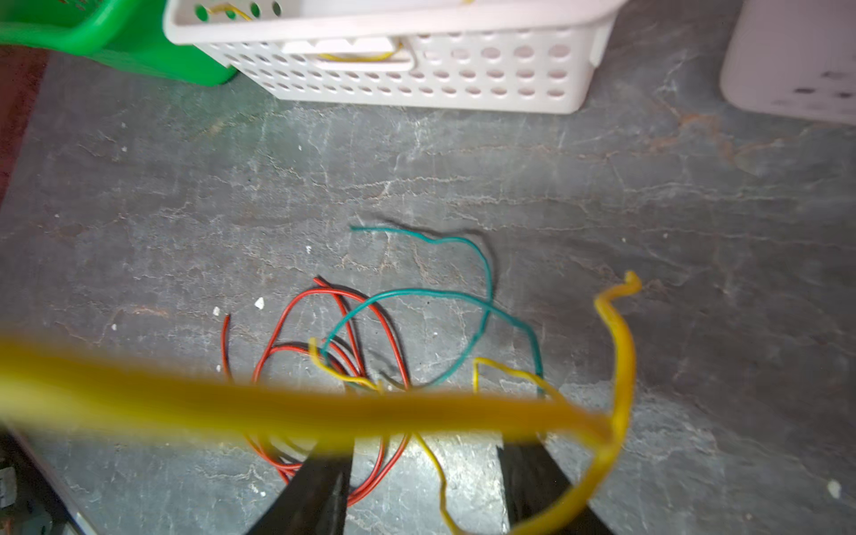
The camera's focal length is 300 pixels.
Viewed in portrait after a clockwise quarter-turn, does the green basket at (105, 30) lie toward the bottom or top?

top

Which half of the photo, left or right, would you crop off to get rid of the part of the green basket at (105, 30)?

left

